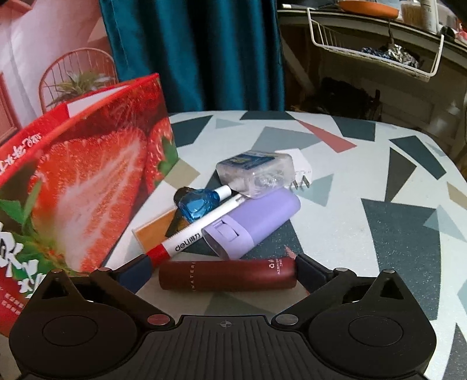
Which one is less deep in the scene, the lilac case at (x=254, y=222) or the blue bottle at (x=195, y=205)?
the lilac case

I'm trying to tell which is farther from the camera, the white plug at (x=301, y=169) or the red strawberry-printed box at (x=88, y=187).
the white plug

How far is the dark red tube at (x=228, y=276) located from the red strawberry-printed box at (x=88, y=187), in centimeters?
approx. 14.3 cm

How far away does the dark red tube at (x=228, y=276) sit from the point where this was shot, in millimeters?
approx. 131 mm

